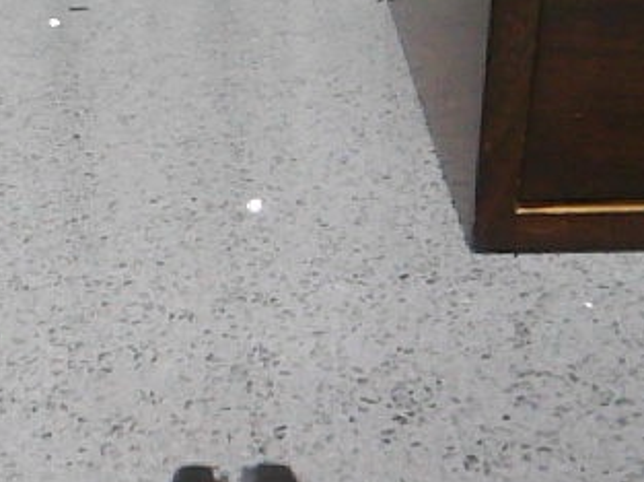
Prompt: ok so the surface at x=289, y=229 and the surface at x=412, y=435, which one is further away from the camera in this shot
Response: The surface at x=289, y=229 is the farther one.

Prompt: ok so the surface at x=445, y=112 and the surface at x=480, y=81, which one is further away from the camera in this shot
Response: The surface at x=445, y=112 is the farther one.

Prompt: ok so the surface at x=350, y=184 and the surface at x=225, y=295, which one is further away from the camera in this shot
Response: The surface at x=350, y=184 is the farther one.

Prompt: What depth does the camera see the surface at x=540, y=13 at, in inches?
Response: I'd estimate 10.5 inches.

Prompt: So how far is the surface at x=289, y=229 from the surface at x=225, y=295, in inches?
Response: 1.6 inches

